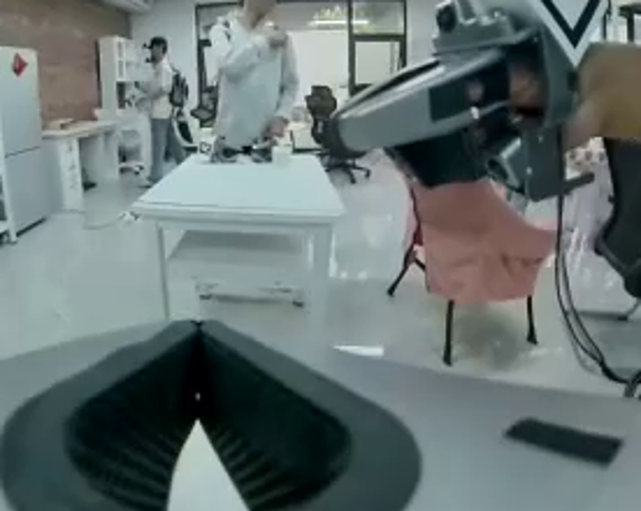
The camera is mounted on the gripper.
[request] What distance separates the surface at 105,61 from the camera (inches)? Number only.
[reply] 133.6
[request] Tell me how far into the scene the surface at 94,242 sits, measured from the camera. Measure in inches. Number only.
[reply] 85.2
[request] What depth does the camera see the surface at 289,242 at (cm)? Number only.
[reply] 126.6
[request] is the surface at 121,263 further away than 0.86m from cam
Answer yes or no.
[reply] yes
